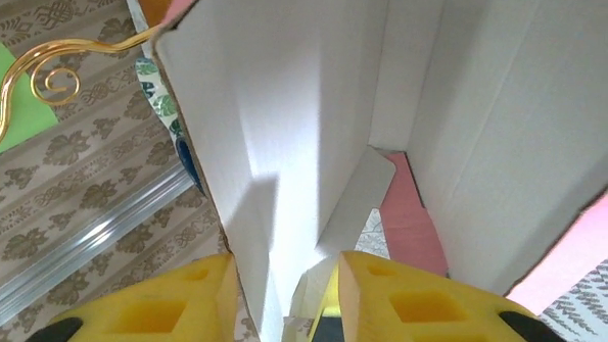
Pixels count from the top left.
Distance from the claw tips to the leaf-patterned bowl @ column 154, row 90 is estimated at 42 centimetres.
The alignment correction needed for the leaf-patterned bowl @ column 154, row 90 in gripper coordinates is 15 centimetres left and 10 centimetres down.
